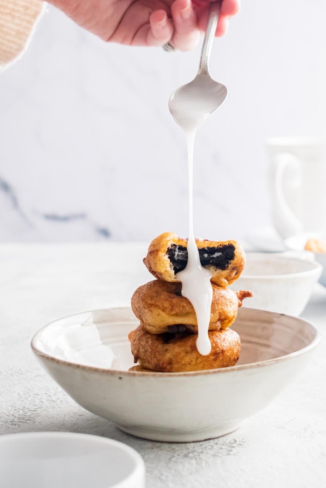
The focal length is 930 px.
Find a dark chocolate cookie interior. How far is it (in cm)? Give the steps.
Position in the image: (204, 256)
Edges: (168, 257), (233, 255)
Apparent size = sqrt((233 - 168)**2 + (257 - 255)**2) = 65 px
Actual size ~ 4.0 cm
Distance = focal length * actual size / apparent size = 930 * 4.0 / 65 = 57.2 cm
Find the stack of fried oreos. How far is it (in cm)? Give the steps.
Position in the image: (179, 313)
Edges: (167, 372), (206, 241)
Apparent size = sqrt((206 - 167)**2 + (372 - 241)**2) = 137 px
Actual size ~ 8.3 cm
Distance = focal length * actual size / apparent size = 930 * 8.3 / 137 = 56.3 cm
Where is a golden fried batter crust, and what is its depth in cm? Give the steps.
Position in the image: (179, 308)
Edges: (131, 306), (240, 306)
Apparent size = 240 - 131 = 109 px
Actual size ~ 6.6 cm
Distance = focal length * actual size / apparent size = 930 * 6.6 / 109 = 56.3 cm
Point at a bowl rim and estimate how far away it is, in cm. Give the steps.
Position in the image: (183, 372)
Edges: (34, 353), (318, 343)
Apparent size = sqrt((318 - 34)**2 + (353 - 343)**2) = 284 px
Actual size ~ 15.5 cm
Distance = focal length * actual size / apparent size = 930 * 15.5 / 284 = 50.8 cm
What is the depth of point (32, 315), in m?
0.853
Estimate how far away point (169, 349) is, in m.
0.562
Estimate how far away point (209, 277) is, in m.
0.568
